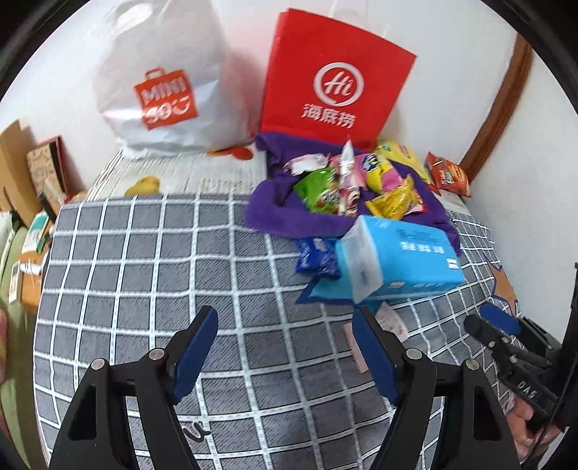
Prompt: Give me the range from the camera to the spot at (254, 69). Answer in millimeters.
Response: 329mm.

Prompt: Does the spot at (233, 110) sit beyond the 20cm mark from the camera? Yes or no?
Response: Yes.

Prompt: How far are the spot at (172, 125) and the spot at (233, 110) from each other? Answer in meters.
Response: 0.10m.

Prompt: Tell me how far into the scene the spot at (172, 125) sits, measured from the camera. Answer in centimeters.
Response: 27cm.

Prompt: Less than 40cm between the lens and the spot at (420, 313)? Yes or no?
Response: Yes.

